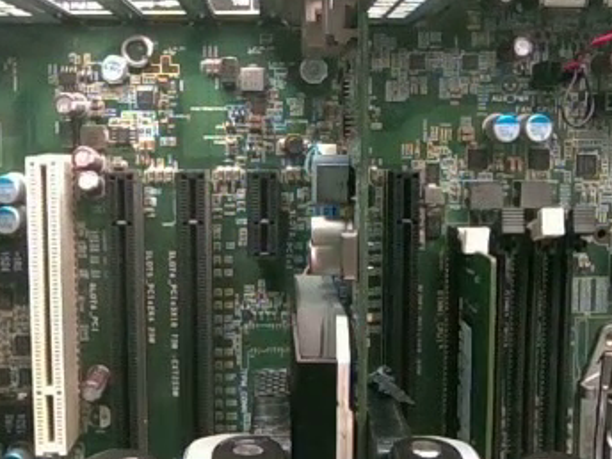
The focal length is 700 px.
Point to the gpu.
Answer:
(324, 401)

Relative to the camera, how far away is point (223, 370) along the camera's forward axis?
8.53 inches

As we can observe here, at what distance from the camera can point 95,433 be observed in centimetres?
21.6

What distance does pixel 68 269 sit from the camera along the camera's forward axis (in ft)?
0.664

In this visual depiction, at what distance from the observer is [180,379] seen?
21.5 cm

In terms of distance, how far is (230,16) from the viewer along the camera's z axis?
19.8cm

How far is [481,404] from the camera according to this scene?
0.663 ft

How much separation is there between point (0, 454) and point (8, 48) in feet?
0.396

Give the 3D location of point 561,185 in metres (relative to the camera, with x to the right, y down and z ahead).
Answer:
(0.078, -0.013, 0.214)

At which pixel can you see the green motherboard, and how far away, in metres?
(205, 278), 0.210 metres

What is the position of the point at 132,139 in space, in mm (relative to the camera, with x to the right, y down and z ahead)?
(-51, -27, 205)

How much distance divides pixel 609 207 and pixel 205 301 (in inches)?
4.96

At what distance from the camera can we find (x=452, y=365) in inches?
8.55

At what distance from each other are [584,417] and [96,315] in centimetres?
15.2

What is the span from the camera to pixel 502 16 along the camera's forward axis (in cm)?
20.4

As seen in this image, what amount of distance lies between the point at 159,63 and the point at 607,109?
0.133 metres
